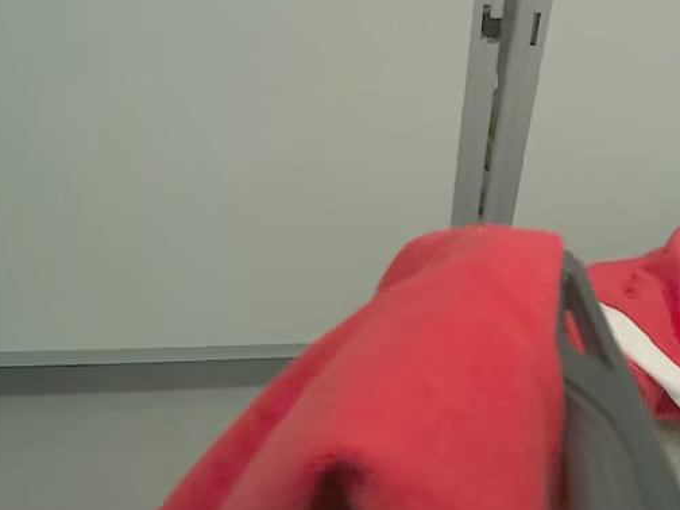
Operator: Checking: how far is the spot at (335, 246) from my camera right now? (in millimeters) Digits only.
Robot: 792
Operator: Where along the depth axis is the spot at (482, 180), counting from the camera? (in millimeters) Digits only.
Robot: 761
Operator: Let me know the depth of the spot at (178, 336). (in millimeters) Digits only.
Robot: 846
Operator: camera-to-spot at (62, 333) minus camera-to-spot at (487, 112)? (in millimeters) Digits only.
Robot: 121
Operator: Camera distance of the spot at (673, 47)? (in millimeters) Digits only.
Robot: 673
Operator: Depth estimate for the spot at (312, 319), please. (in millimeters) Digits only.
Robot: 838
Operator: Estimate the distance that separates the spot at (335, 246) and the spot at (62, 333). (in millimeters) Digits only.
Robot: 316
